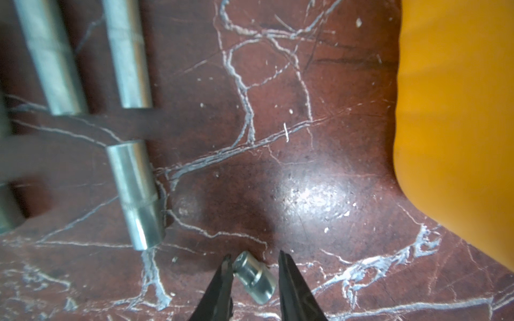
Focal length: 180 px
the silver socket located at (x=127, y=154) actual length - 48 millimetres
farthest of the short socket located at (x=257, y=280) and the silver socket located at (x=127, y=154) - the short socket
